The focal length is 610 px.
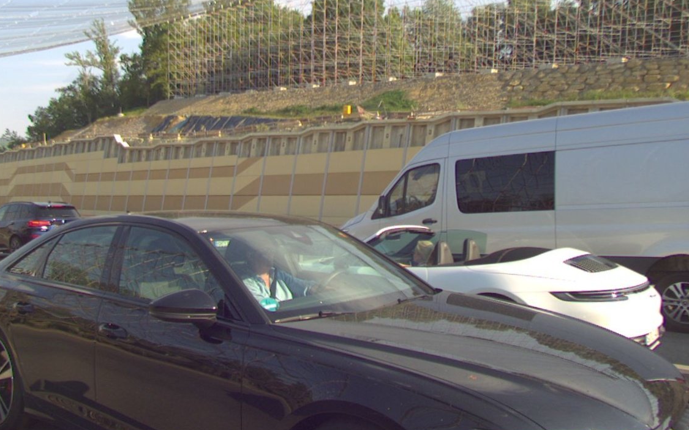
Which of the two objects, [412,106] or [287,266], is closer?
[287,266]

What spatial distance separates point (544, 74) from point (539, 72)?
2.64 feet

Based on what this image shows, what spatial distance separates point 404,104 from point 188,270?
77.8 metres

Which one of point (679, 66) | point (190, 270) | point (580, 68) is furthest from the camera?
point (580, 68)

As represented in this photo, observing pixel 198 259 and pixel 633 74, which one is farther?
pixel 633 74

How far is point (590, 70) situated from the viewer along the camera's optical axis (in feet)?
234

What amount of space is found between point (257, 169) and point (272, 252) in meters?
71.8

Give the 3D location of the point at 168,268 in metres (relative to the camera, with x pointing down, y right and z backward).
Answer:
(0.41, -1.38, -4.66)

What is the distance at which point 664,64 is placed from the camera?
6677cm

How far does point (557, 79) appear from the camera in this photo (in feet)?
239

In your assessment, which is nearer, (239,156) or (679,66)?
(679,66)

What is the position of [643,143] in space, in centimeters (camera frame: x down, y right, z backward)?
(-85, 357, -780)

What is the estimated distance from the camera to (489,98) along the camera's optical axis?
7507 centimetres

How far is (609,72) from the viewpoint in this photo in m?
69.9

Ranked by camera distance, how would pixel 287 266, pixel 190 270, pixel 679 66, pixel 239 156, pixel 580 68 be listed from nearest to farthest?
pixel 287 266
pixel 190 270
pixel 679 66
pixel 580 68
pixel 239 156

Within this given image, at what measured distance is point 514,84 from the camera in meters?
75.4

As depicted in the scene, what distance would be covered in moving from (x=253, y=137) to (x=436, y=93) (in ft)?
79.7

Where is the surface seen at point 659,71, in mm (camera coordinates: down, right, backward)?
(-14398, 32041, -66535)

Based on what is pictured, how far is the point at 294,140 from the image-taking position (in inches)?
2892

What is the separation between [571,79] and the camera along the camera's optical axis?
7176 cm

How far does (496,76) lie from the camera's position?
78161mm

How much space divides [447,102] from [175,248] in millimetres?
75498

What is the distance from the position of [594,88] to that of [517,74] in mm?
9945
